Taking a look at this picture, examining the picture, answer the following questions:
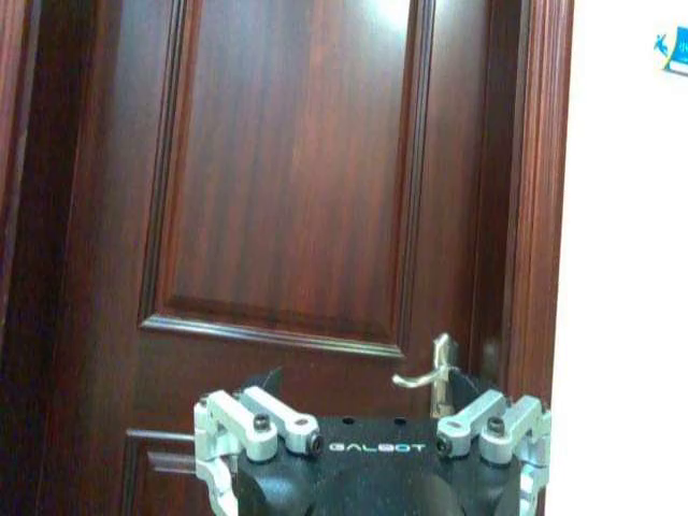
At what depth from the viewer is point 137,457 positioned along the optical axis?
512 millimetres

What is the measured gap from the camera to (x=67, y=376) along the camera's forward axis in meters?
0.505

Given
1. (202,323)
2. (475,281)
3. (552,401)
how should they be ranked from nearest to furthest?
1. (552,401)
2. (202,323)
3. (475,281)

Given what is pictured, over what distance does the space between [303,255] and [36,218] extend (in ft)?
1.168

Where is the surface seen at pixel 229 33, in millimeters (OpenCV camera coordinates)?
(-196, -273, 568)

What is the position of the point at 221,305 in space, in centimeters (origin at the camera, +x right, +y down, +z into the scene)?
(-20.0, 5.7, 54.6)

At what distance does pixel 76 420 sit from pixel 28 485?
7.5 centimetres

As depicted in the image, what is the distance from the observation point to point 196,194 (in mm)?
549

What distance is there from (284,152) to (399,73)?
0.224 meters

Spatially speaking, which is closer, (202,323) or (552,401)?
(552,401)

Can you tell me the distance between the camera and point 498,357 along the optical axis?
517 mm

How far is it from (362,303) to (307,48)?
0.332 metres

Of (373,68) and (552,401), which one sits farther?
(373,68)

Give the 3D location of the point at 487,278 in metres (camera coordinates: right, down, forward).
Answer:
(0.222, 0.026, 0.561)

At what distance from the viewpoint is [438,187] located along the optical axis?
60.4 cm

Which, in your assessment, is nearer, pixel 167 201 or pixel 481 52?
pixel 167 201

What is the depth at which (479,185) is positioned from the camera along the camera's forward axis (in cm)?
60.7

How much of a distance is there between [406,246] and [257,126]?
288 millimetres

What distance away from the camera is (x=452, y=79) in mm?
616

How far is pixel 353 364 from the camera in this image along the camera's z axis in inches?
22.15

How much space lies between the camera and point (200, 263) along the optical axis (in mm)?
544

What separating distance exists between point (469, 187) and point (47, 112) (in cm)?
63.1

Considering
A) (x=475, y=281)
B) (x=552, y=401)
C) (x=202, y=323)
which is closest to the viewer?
(x=552, y=401)
